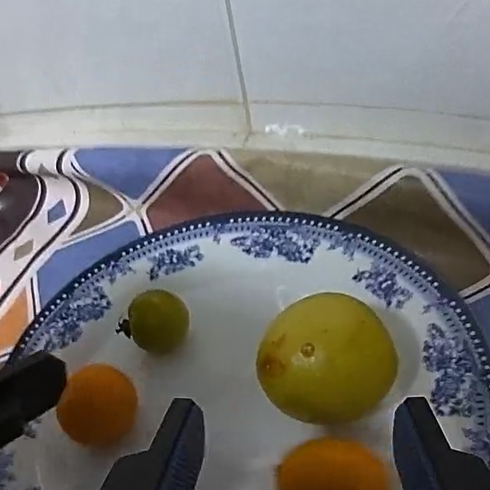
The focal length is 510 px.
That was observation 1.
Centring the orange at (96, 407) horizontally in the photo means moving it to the right.
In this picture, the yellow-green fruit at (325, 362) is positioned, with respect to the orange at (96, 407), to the right.
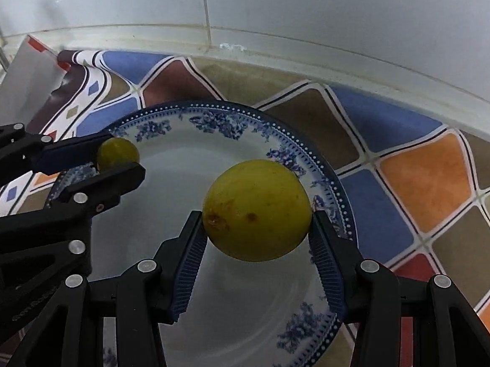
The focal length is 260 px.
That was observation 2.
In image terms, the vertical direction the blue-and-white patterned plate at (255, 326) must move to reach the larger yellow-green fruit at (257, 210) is up.
